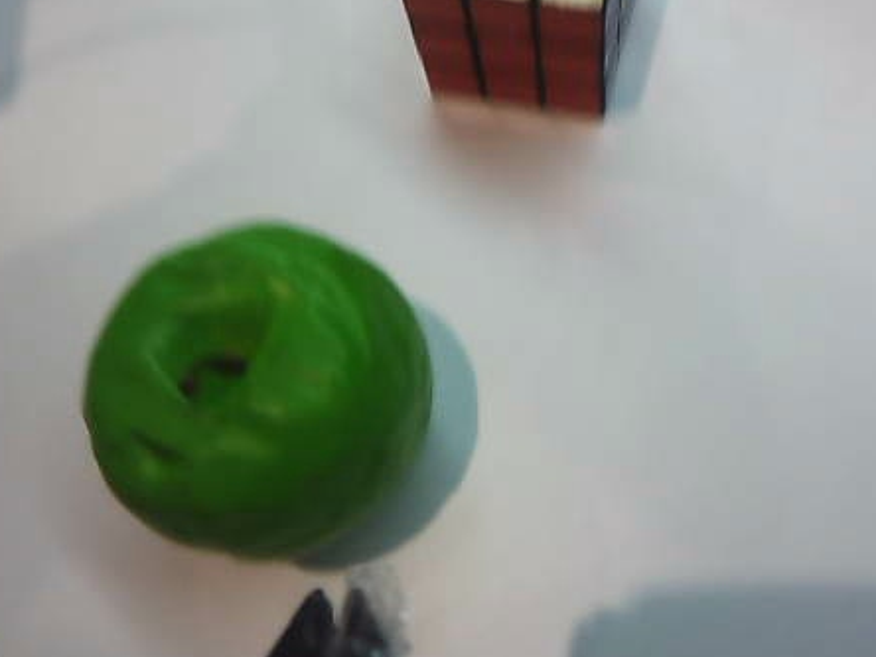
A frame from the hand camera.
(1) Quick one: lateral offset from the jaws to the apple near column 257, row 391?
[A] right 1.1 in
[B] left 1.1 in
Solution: B
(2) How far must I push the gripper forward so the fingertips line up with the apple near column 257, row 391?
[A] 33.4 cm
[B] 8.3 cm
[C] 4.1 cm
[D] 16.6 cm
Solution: B
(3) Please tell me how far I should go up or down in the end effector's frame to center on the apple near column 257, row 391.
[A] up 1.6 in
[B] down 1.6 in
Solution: B
